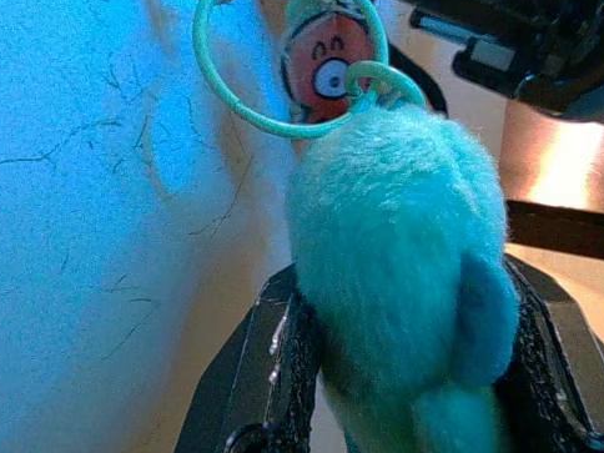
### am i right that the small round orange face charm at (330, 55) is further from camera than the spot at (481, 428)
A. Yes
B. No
A.

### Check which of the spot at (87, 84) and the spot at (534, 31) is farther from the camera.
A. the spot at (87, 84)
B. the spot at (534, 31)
B.

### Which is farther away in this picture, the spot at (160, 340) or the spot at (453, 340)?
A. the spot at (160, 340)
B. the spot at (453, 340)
A.

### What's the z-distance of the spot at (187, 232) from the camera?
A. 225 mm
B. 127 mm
B.

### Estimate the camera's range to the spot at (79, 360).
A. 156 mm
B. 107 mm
B.

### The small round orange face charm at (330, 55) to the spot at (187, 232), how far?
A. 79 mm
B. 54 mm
B.

